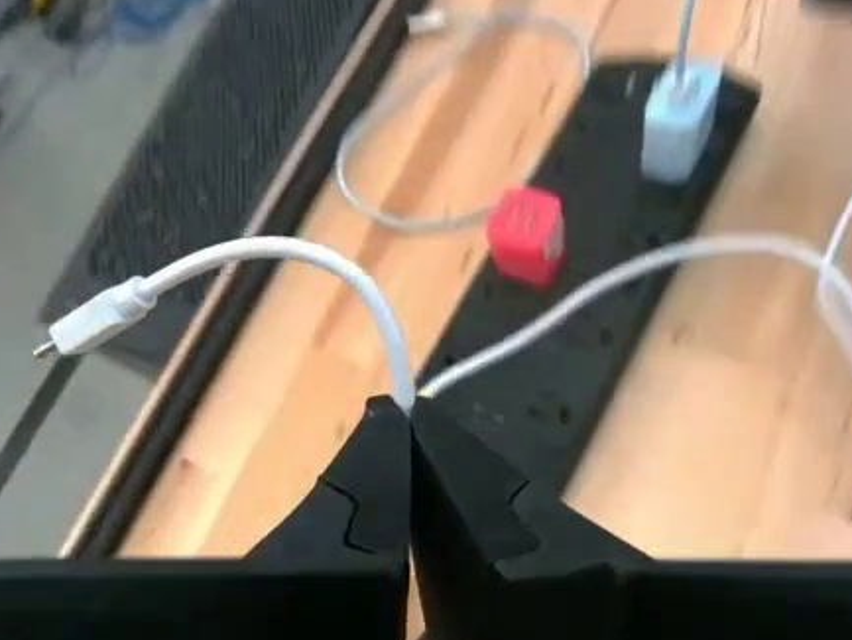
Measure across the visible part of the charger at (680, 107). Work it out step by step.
Real size: about 6.0 cm
Edge pixels: (666, 182), (688, 66)
Size in pixels = sqrt((688 - 666)^2 + (182 - 66)^2) = 118 px
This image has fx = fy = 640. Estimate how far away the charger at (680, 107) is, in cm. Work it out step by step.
Distance from the camera = focal length * real size / size in pixels = 640 * 6.0 / 118 = 32.5 cm
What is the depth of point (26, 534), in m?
1.417
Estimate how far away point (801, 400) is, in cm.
31.1
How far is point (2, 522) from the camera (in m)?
1.454
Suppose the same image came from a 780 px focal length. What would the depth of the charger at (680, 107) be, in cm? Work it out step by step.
Distance from the camera = focal length * real size / size in pixels = 780 * 6.0 / 118 = 39.7 cm
